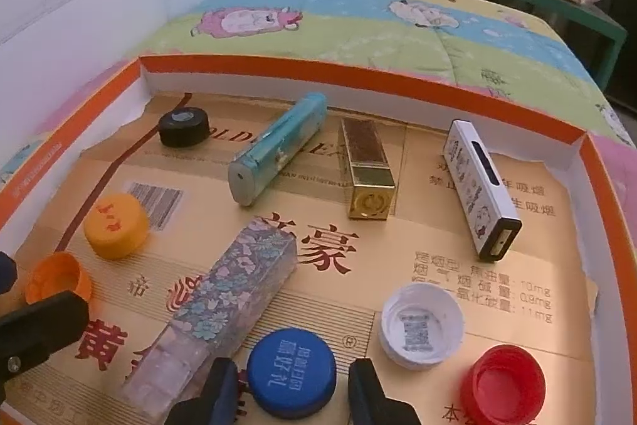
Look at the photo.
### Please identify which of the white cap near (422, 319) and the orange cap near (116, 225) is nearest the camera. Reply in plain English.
Should be the white cap.

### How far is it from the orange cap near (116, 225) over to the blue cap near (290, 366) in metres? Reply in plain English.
Estimated: 0.096 m.

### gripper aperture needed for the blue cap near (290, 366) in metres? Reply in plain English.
About 0.029 m, judging by the image.

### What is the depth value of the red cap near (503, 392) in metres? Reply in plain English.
0.120 m.

